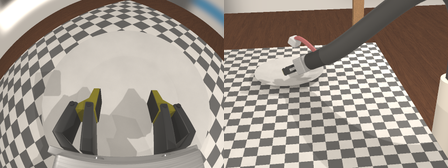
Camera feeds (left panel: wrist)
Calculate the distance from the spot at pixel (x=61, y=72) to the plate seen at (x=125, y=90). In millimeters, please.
about 98mm
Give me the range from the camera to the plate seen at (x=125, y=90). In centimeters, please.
about 12.7cm
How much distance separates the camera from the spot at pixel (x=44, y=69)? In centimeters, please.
about 16.4cm
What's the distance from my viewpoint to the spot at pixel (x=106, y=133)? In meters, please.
about 0.105m
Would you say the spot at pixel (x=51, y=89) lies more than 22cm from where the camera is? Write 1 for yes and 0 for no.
0
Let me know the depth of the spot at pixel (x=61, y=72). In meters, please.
about 0.136m
